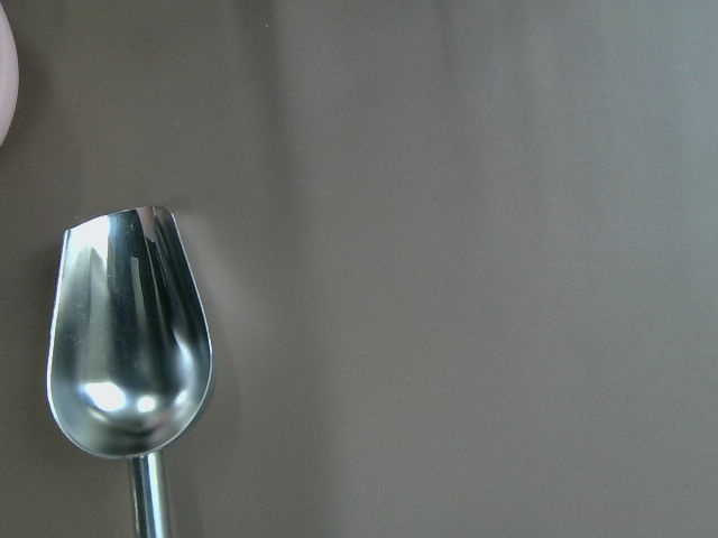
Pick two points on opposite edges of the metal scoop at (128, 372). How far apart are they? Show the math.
True size ~ 9.7 cm
Edge pixels: (47, 372), (211, 372)
Apparent size = 211 - 47 = 164 px
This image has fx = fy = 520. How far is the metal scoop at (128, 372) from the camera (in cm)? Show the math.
Depth = focal length * true size / apparent size = 520 * 9.7 / 164 = 30.8 cm
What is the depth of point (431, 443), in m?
0.322
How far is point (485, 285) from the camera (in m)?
0.322
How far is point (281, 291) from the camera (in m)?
0.328
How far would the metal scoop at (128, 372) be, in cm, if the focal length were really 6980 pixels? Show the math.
Depth = focal length * true size / apparent size = 6980 * 9.7 / 164 = 412.8 cm
